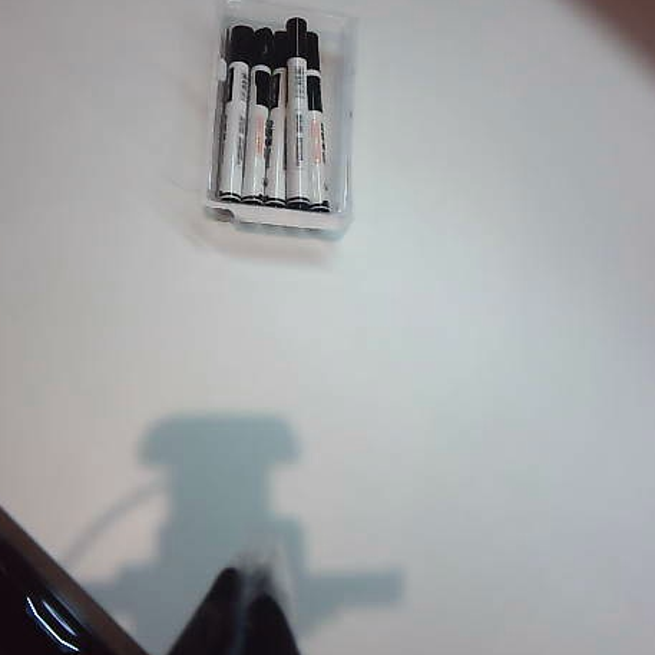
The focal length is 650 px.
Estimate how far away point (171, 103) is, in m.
0.466
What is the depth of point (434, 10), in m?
0.529
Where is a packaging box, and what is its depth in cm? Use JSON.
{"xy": [337, 42], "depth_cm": 50.4}
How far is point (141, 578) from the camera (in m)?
0.385
